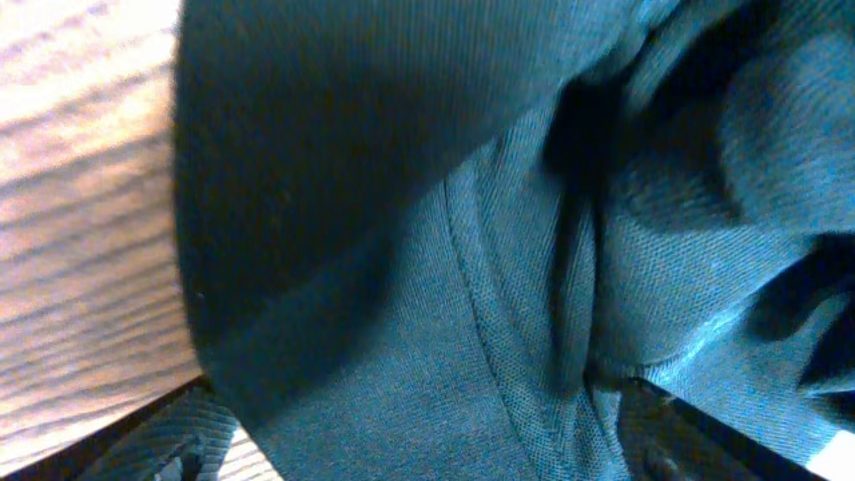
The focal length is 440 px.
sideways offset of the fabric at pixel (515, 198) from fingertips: 2 cm right.
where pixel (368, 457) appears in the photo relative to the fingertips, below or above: Below.
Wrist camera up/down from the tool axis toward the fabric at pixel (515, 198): Up.
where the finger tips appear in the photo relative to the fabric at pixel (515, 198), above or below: Below.
